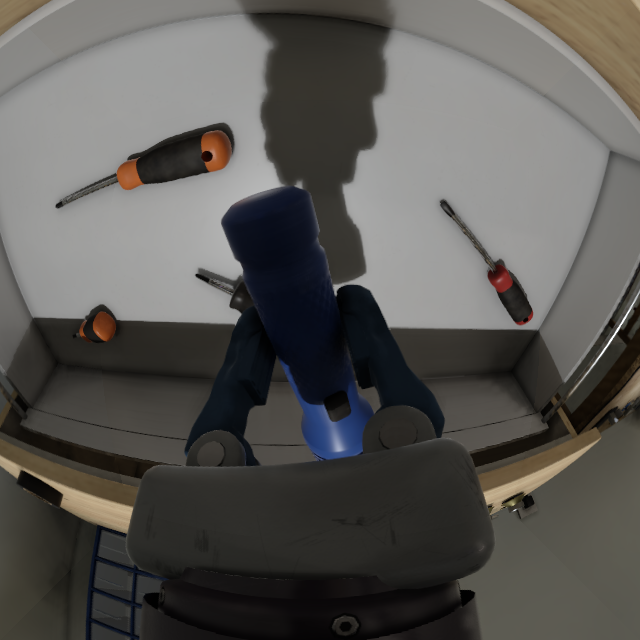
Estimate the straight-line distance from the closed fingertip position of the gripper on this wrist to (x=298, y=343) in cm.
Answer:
2.6

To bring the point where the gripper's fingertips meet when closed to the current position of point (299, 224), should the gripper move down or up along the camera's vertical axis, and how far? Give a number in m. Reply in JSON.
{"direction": "up", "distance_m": 0.026}

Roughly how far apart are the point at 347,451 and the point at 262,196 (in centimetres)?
12.6

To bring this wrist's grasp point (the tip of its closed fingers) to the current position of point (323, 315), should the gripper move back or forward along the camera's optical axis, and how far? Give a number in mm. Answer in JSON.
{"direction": "back", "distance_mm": 26}

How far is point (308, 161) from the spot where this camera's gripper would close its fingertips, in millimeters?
154

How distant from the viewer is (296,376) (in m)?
0.111

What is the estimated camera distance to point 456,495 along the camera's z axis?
35 millimetres

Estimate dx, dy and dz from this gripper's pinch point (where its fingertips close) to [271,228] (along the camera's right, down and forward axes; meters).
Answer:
(-0.008, -0.024, -0.050)

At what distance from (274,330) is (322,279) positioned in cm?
2.5

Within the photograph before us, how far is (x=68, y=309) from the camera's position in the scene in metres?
0.262

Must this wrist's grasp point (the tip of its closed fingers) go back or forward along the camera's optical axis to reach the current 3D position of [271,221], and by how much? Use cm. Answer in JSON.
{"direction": "back", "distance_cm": 5.1}

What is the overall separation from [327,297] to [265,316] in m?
0.022

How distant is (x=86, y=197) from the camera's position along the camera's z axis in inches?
7.46

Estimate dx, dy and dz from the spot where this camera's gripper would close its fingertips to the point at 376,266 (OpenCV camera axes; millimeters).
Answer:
(62, -52, 150)

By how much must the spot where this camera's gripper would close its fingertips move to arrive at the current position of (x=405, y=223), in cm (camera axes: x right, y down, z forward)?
(8.7, -9.0, 12.3)

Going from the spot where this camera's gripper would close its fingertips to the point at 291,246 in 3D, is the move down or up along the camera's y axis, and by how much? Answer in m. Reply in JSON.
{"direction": "up", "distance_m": 0.020}

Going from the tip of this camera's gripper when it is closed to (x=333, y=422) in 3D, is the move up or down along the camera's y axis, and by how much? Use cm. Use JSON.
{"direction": "down", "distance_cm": 5.1}

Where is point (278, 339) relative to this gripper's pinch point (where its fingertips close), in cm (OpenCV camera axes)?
(-0.9, 0.8, -2.3)

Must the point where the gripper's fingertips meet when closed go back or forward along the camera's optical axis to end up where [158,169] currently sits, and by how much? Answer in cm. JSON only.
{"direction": "forward", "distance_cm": 4.6}

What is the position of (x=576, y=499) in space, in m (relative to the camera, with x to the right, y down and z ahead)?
(0.912, 0.638, 0.544)
